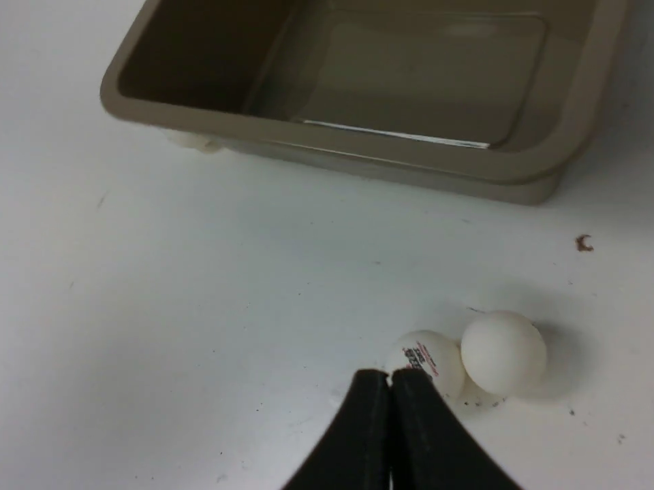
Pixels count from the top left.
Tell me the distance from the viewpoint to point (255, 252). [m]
0.410
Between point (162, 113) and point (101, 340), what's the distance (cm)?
16.4
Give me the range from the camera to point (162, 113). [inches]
14.6
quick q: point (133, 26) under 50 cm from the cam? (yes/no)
yes
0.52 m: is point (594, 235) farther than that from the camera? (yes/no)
no
